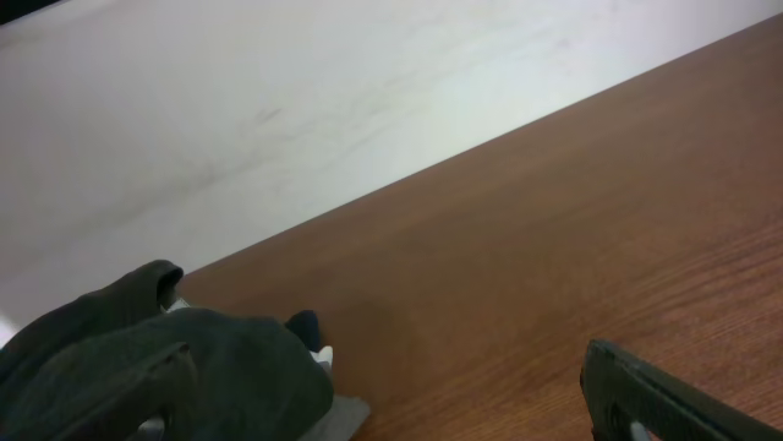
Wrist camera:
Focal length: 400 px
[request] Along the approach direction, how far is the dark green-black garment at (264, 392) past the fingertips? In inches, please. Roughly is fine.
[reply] roughly 3 inches
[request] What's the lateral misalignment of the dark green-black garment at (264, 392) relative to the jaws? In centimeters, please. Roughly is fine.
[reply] left by 7 centimeters
